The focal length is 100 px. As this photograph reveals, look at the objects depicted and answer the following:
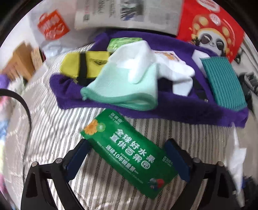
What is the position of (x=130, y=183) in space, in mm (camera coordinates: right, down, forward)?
(3, 77, 86)

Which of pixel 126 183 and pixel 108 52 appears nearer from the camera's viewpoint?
pixel 126 183

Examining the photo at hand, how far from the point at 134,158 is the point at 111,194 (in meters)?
0.051

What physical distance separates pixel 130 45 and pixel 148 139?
0.113 metres

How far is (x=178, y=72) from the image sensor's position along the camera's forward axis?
0.099 metres

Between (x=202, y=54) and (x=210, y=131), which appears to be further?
(x=202, y=54)

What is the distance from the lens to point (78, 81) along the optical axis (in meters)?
0.089

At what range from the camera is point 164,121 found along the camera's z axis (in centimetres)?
11.8

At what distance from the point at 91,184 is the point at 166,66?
0.514ft

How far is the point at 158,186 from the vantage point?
0.081 metres

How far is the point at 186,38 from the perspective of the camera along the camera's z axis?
6.92 inches

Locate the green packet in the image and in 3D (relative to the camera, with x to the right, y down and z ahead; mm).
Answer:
(129,153), at (2, 44, 100)

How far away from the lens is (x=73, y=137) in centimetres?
11.1

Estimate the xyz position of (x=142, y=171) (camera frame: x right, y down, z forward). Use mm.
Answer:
(16, 63, 90)

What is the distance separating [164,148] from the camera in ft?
0.336

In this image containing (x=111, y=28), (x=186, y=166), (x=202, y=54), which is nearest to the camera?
(x=186, y=166)

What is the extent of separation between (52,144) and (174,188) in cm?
16.7

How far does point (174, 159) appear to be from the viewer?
0.081 m
